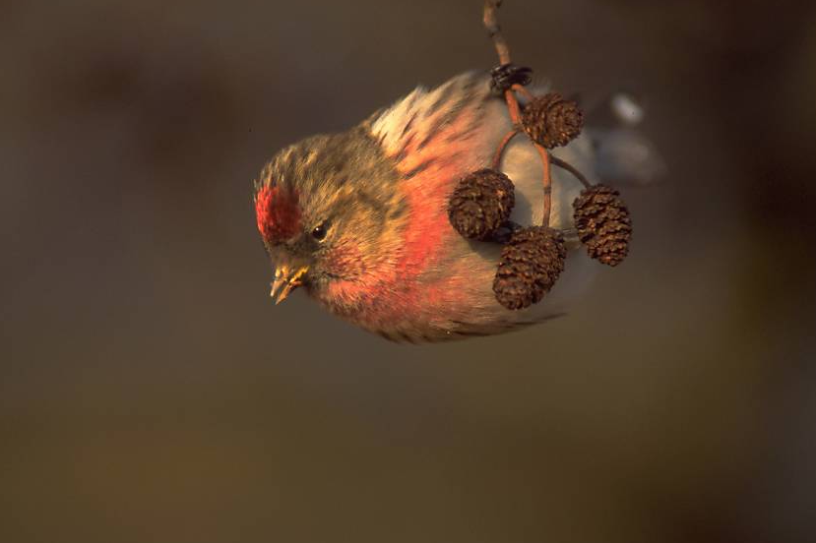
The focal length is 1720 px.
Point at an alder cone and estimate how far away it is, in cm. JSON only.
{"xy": [529, 267], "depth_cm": 27.5}
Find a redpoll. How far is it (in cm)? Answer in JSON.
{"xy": [402, 214], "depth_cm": 31.0}
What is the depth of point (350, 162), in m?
0.31
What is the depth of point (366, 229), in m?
0.31
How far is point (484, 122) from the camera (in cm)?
31.8
